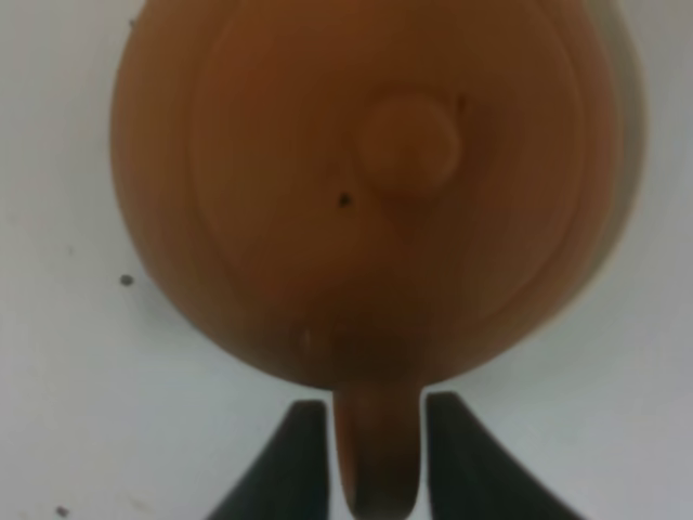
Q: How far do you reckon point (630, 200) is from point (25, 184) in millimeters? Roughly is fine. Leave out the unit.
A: 146
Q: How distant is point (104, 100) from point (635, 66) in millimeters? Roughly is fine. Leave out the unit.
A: 125
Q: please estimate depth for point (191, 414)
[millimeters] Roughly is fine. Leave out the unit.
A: 168
